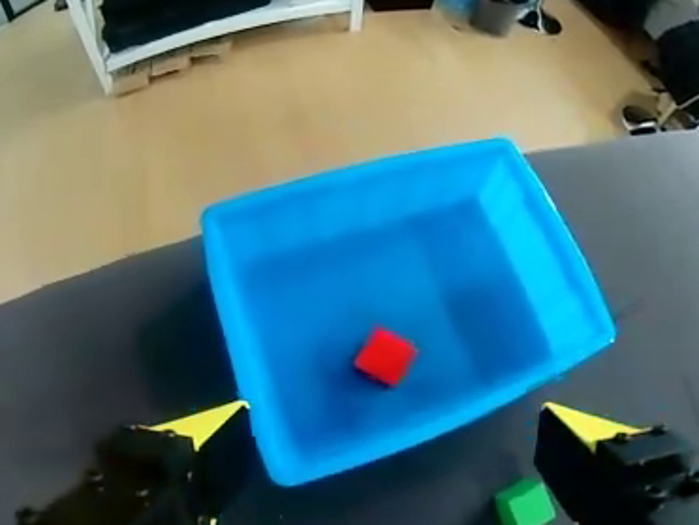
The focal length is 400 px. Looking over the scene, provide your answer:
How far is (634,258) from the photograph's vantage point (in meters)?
0.316

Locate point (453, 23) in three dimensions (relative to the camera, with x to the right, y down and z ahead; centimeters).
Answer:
(47.8, -117.1, 163.0)

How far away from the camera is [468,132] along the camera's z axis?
1.317 meters

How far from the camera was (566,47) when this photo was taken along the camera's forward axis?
5.468 feet

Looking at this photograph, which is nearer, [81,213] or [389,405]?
[389,405]

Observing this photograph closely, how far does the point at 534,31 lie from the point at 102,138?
212.6 centimetres

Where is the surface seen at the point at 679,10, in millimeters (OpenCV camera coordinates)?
(2091, -1694, 1494)

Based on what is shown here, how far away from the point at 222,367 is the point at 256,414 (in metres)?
0.091

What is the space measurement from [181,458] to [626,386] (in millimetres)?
339

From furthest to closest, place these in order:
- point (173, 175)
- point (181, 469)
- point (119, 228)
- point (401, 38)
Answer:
point (401, 38)
point (173, 175)
point (119, 228)
point (181, 469)

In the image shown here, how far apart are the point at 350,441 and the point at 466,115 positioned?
4.474ft

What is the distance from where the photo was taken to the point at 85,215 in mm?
1117

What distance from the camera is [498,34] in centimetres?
161.1

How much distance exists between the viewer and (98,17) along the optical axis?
3.723 ft

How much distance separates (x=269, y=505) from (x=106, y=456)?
201 mm

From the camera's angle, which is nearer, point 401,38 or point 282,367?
point 282,367

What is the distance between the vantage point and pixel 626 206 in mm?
342

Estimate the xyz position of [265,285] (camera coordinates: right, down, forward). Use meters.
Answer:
(-0.061, 0.016, 0.284)

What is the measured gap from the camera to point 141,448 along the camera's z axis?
0.232 ft

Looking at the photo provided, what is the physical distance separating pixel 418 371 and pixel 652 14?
3.046m

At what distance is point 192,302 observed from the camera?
28.6 centimetres

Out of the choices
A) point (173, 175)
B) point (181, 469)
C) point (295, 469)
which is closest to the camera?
point (181, 469)

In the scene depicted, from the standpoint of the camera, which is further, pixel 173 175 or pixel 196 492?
pixel 173 175
